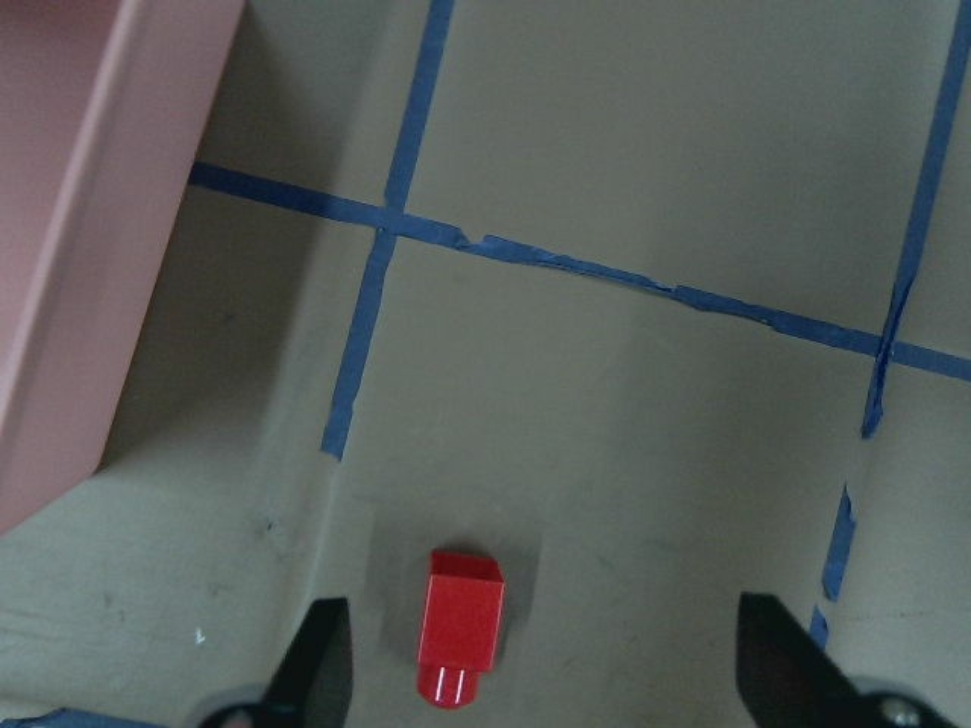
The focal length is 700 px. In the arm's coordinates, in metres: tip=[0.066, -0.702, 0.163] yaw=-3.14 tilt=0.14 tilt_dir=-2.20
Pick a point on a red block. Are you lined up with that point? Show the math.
Red block: at (466, 587)
Spot straight below the gripper: (487, 501)
Gap right in the picture ≈ -0.011 m
Gap up in the picture ≈ -0.030 m
Picture right, in the arm's axes = (cos(yaw), sin(yaw)) = (cos(-3.14), sin(-3.14)) = (-1.000, -0.002)
Picture up, in the arm's axes = (-sin(yaw), cos(yaw)) = (0.002, -1.000)
Move = gap right * picture right + gap up * picture up = -0.011 * (-1.000, -0.002) + (-0.030) * (0.002, -1.000) = (0.011, 0.030) m
Target = tip + move = (0.066, -0.702) + (0.011, 0.030) = (0.077, -0.672) m
Distance to move = sqrt(0.011^2 + 0.030^2) = 0.032 m
Lined up (within 0.02 m)? 0.032 >= 0.02, so no
